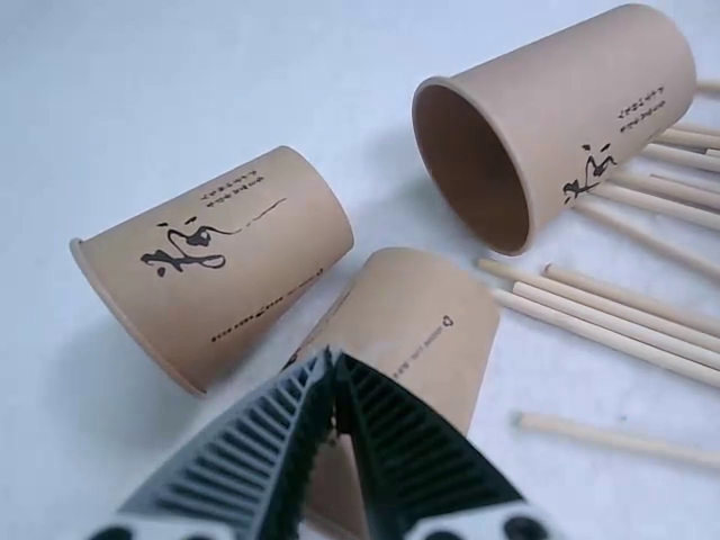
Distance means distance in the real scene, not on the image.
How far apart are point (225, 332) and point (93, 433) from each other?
8.9cm

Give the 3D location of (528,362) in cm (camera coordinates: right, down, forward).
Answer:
(6.4, 3.5, 19.5)

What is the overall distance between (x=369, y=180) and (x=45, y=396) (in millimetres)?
180

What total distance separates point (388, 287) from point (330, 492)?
0.064 m

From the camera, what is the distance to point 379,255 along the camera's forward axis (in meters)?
0.176

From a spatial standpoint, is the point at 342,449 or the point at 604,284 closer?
the point at 342,449

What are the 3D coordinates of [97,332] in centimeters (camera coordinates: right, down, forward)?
(-12.5, 2.9, 24.1)

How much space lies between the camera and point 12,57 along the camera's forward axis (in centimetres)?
37.1

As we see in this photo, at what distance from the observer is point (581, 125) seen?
174 mm

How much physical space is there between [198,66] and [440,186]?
188mm

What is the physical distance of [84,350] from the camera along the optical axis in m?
0.238

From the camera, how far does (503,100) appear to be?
0.552ft

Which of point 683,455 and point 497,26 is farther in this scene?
point 497,26

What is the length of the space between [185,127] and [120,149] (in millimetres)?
40

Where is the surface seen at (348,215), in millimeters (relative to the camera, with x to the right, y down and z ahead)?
(-6, -27, 244)

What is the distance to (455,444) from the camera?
0.095m

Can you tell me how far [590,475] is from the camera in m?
0.173

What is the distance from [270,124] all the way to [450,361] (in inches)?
7.48

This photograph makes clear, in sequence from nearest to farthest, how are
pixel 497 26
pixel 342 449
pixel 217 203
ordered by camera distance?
pixel 342 449
pixel 217 203
pixel 497 26

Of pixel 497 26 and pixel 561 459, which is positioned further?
pixel 497 26

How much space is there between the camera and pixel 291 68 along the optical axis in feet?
0.995

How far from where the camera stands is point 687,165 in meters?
0.220

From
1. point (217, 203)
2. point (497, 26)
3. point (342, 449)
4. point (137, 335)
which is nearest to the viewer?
point (342, 449)
